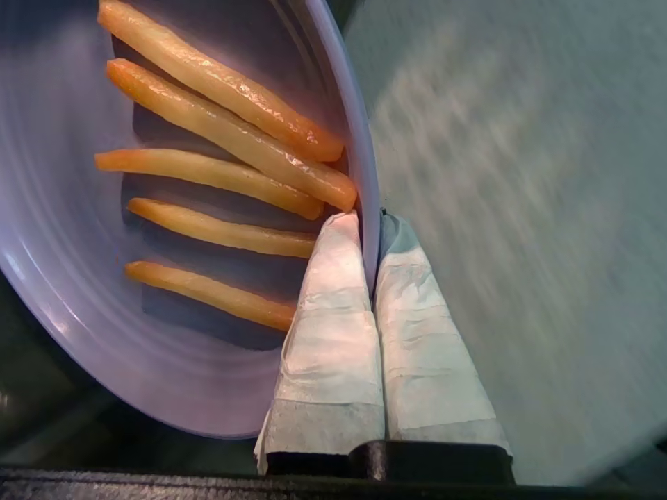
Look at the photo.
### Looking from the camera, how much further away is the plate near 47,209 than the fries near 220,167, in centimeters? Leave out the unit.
4.1

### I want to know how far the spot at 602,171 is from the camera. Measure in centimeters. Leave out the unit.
20.2

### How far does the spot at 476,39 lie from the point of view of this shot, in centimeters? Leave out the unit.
21.0

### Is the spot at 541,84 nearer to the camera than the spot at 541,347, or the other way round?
spot at 541,84

